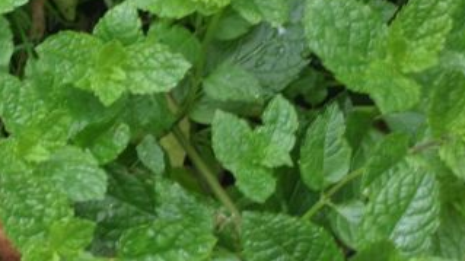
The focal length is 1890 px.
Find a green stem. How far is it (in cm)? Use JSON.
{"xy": [206, 171], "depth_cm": 79.8}
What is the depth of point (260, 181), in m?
0.727
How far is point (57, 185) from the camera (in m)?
0.722
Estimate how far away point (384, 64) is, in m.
0.731
